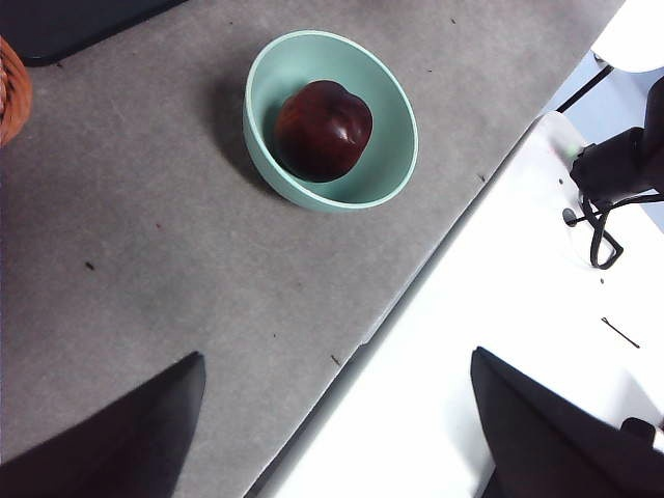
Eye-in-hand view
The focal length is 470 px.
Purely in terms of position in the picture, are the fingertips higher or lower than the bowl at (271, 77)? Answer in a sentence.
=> The fingertips are lower in the picture.
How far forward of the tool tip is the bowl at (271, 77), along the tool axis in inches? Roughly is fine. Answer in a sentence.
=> The forward offset of the bowl at (271, 77) from the gripper's fingertips along the gripper's axis is 9 in.
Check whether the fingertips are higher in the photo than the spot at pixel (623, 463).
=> Yes.
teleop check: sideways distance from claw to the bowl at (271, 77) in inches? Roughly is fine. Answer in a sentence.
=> The arm's lateral step to align the jaws with the bowl at (271, 77) is 2 in left.
